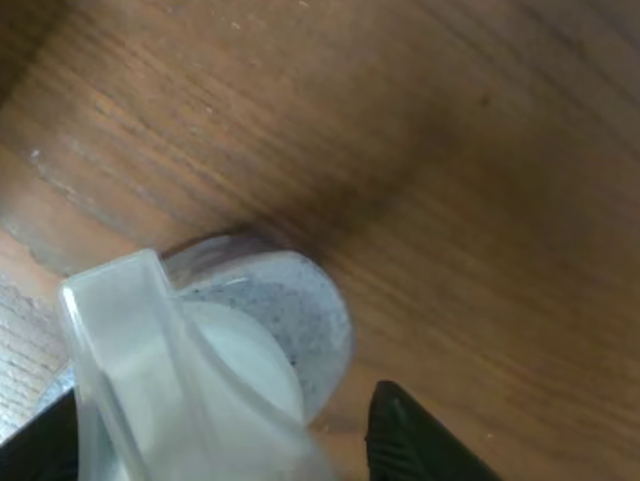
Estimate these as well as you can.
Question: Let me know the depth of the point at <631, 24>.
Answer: Looks like 268mm.

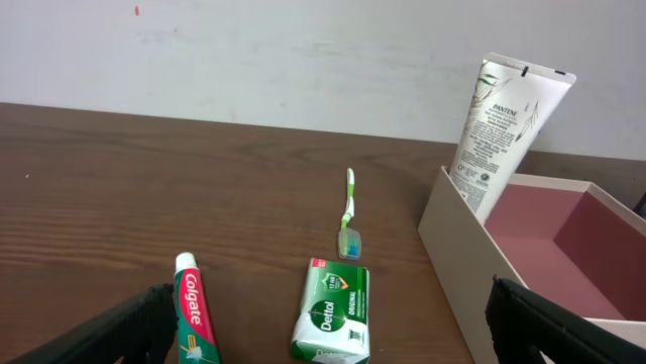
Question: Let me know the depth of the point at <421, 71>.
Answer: Looks like 579mm.

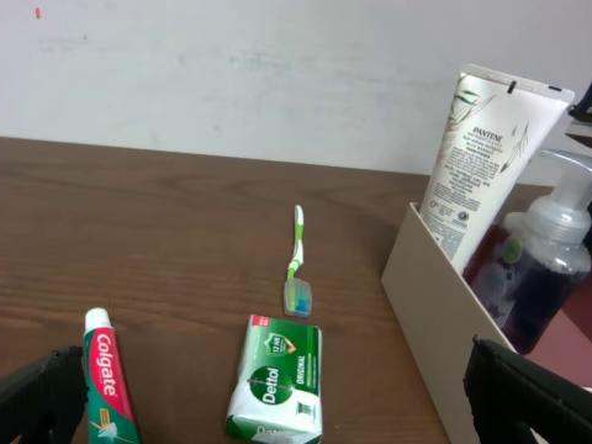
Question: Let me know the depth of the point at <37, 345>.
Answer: Looks like 274mm.

